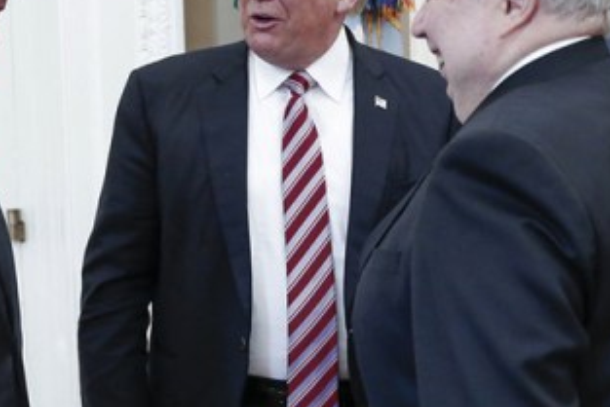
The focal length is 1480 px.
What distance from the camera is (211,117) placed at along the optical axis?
239 centimetres

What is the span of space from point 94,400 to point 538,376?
1155 mm

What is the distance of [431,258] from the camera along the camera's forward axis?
4.80ft

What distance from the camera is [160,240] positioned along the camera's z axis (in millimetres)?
2418

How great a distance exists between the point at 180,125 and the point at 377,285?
83cm

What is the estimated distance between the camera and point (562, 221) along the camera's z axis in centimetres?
141

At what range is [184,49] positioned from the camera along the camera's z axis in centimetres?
329

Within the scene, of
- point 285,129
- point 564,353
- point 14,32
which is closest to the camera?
point 564,353

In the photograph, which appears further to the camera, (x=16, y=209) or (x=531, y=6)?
(x=16, y=209)

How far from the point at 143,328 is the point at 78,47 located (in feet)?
2.98

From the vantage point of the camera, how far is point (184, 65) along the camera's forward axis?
2450 mm

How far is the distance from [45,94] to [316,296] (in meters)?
1.21

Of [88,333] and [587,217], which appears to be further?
[88,333]

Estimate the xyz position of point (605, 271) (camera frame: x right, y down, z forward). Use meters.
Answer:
(0.29, 0.07, 1.44)

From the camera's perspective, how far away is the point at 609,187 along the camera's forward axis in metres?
1.44

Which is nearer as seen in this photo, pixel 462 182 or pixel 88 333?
pixel 462 182

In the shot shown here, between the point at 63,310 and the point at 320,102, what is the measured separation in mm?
1076

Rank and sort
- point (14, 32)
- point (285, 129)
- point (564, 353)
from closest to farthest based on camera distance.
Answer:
point (564, 353) < point (285, 129) < point (14, 32)

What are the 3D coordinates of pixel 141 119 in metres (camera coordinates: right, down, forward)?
(-0.27, -0.14, 2.43)

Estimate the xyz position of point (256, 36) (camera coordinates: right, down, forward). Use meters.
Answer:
(-0.08, -0.26, 2.35)

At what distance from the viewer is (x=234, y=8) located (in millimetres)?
3532

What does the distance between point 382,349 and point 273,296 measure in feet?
2.37

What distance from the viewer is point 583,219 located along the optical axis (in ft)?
4.63
